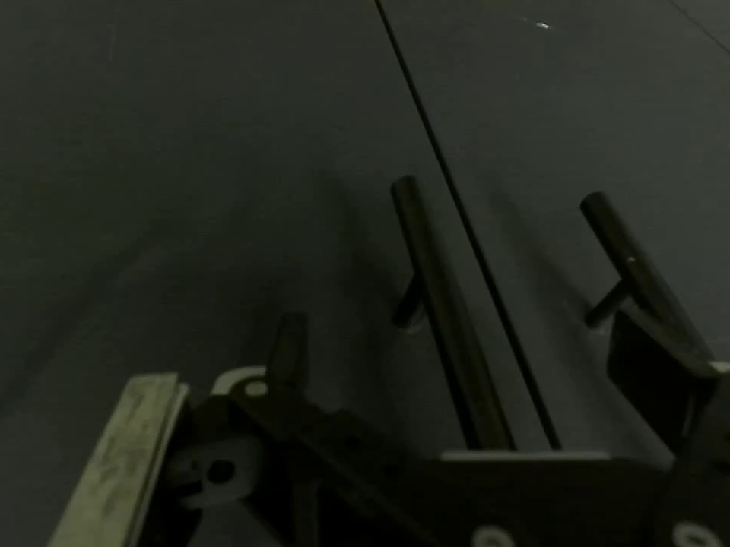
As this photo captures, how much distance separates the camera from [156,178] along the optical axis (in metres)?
0.229

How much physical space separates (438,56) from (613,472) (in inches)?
12.80

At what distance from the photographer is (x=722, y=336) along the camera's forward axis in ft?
0.789

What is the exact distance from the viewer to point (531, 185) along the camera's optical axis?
0.288 meters

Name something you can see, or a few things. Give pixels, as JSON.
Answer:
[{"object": "bar handle", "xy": [449, 319]}]

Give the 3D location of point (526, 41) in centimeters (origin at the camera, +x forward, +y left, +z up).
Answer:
(41.8, -12.1, 17.4)

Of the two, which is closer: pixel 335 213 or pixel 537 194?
pixel 335 213

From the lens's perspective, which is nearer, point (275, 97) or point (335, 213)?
point (335, 213)

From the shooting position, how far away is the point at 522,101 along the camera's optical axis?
35.0 cm

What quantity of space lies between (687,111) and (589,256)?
0.214 metres

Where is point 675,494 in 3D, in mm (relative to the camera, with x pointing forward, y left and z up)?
(78, -43, -31)

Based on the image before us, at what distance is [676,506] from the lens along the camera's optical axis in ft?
0.249

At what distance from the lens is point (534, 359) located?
20.9 cm

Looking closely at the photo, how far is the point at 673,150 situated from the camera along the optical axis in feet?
1.142

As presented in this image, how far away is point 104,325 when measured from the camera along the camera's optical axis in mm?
177

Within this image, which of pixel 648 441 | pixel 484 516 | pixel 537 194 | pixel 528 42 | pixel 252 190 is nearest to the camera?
pixel 484 516

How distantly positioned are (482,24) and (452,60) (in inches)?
2.94

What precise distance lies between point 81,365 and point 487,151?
223 millimetres
